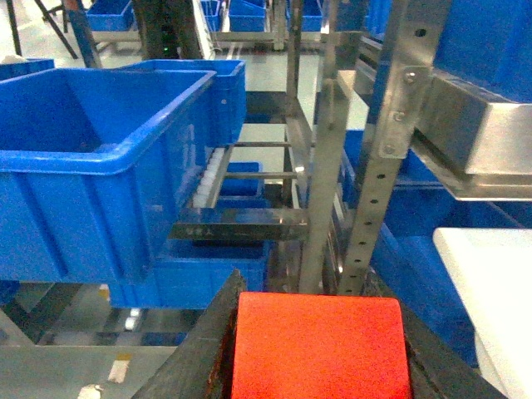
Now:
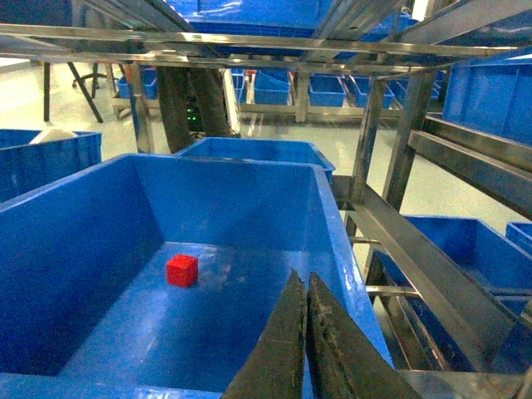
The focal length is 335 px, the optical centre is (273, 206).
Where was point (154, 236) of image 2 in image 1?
[92, 139]
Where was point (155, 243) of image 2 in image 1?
[93, 145]
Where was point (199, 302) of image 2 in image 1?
hidden
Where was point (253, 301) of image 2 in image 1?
hidden
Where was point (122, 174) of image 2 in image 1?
[53, 84]
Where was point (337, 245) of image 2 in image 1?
[163, 107]
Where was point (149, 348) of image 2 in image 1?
hidden
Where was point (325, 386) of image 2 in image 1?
on the gripper
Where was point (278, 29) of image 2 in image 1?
out of view
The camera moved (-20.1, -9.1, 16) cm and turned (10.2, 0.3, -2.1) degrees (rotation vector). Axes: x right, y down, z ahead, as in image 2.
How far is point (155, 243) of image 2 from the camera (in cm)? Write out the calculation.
Same point in image 1: (93, 145)
Lens distortion: small
With the camera's turn undone = (93, 145) rotated by (-10.2, -0.3, 2.1) degrees = (95, 199)
Shift in x = 95 - 155 = -60 px
Pixels from centre = 95 - 273 = -178 px
Depth = (focal length * move right - pixels from centre * move ahead) / shift = (335 * (-20.1) - (-178) * 16) / (-60) = (-6733.5 - (-2848)) / (-60) = -3885.5 / (-60) = 64.8 cm
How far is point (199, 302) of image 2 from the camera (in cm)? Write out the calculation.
Same point in image 1: hidden, so can't triangulate
Depth ≈ 48.4 cm
